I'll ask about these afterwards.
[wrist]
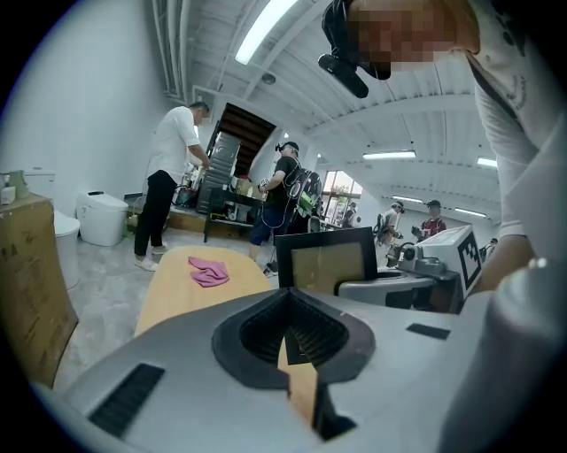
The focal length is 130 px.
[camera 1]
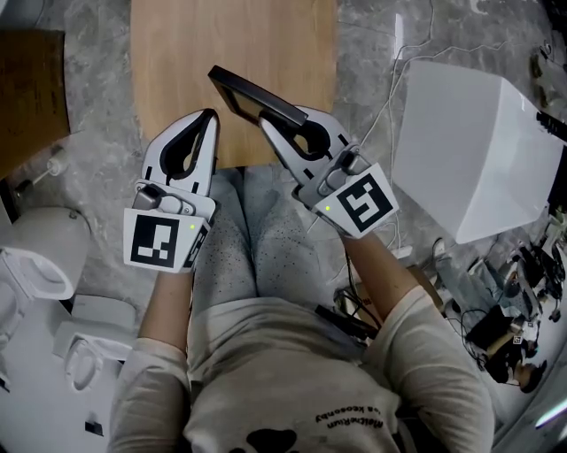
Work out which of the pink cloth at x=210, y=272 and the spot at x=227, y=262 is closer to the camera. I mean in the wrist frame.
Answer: the pink cloth at x=210, y=272
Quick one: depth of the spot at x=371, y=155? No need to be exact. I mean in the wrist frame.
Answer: approximately 251 centimeters
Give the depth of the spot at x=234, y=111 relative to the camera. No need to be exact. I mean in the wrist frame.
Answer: approximately 230 centimeters
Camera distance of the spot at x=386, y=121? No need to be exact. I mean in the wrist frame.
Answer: approximately 167 centimeters
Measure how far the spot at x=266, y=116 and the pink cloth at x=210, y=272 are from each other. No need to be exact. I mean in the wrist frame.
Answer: approximately 303 centimeters
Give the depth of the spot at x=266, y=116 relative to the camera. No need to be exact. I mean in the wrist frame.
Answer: approximately 230 centimeters
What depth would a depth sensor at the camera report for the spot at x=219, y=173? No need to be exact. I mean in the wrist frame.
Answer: approximately 232 centimeters
